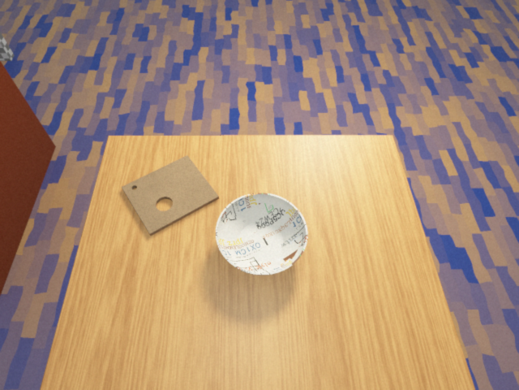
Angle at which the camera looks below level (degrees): 56
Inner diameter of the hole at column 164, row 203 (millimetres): 35
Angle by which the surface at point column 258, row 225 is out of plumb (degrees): 88
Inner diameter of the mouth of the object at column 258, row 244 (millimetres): 164
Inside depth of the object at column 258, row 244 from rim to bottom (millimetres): 42
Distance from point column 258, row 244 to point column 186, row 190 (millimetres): 195
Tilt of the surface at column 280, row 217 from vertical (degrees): 49
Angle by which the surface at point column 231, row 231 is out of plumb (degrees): 51
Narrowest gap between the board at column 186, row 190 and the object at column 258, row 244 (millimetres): 63
